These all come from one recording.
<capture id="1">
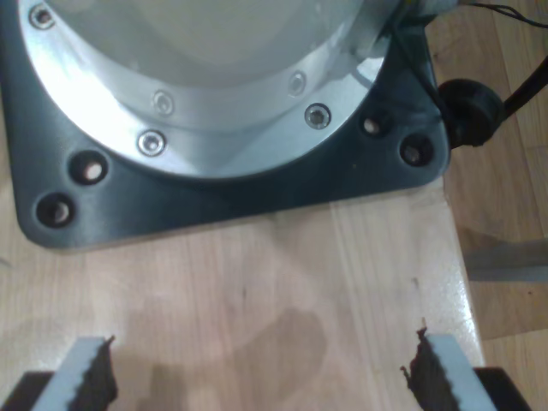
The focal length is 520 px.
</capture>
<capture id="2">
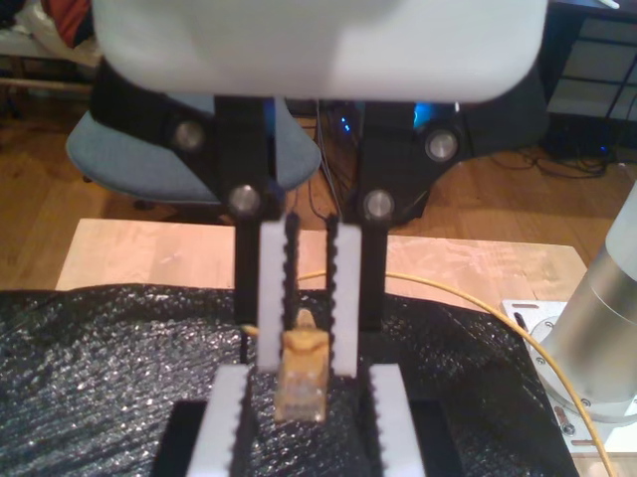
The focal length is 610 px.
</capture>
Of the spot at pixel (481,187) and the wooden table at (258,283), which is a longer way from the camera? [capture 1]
The spot at pixel (481,187).
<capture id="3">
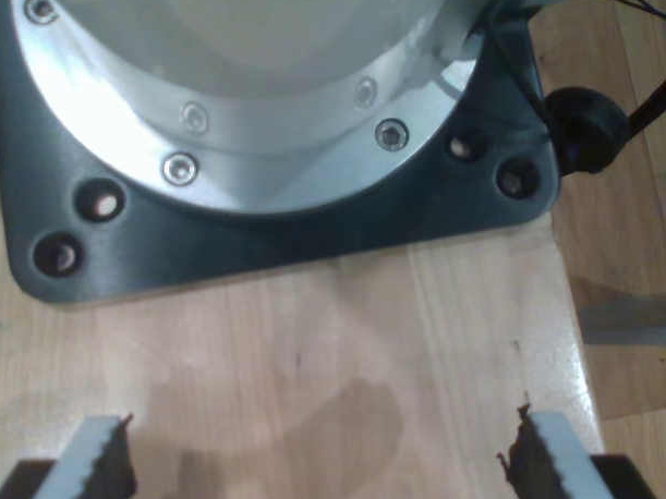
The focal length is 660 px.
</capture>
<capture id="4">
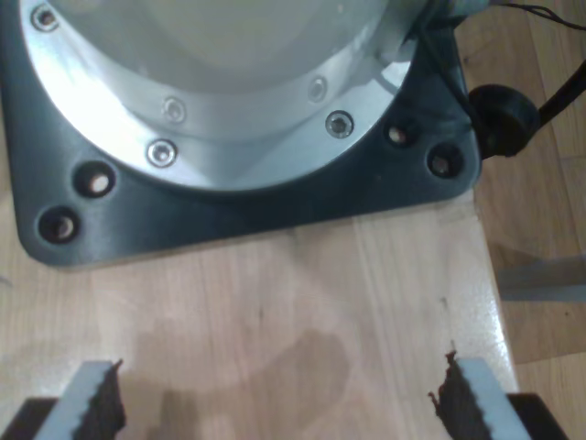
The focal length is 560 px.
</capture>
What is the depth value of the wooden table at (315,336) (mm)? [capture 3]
Approximately 180 mm.
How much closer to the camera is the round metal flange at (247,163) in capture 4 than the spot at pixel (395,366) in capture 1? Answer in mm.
31 mm.
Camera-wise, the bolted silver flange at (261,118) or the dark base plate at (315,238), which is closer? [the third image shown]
The bolted silver flange.
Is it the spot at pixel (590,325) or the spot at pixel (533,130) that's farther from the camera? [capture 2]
The spot at pixel (590,325).
